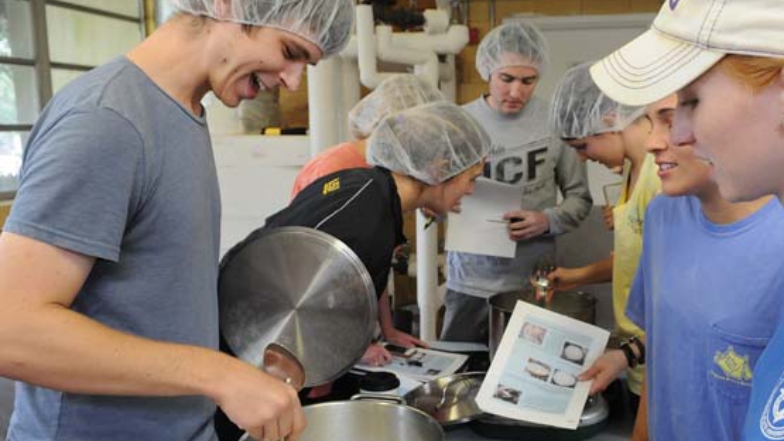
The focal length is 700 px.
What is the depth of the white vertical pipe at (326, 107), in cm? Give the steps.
Opposite edges: (324, 60), (325, 149)
Physical span ≈ 33.1 cm
Apparent span = √((325 − 324)² + (149 − 60)²) = 89 px
Depth = focal length × physical span ÷ apparent span = 700 × 33.1 ÷ 89 = 260.3 cm
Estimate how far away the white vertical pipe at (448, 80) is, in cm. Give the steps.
Opposite edges: (448, 54), (448, 99)
Physical span ≈ 22.0 cm
Apparent span = 99 − 54 = 45 px
Depth = focal length × physical span ÷ apparent span = 700 × 22.0 ÷ 45 = 342.2 cm
